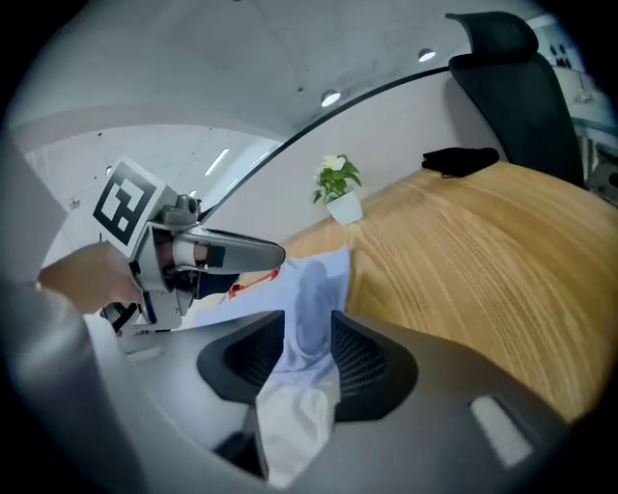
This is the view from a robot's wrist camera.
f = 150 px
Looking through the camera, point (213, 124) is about 135.1 centimeters away.
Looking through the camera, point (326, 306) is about 16.2 centimeters away.
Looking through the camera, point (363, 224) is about 28.7 centimeters away.
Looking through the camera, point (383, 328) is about 6.6 centimeters away.
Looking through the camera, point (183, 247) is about 9.8 centimeters away.
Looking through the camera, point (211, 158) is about 375.8 centimeters away.
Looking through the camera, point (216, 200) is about 500.0 centimeters away.
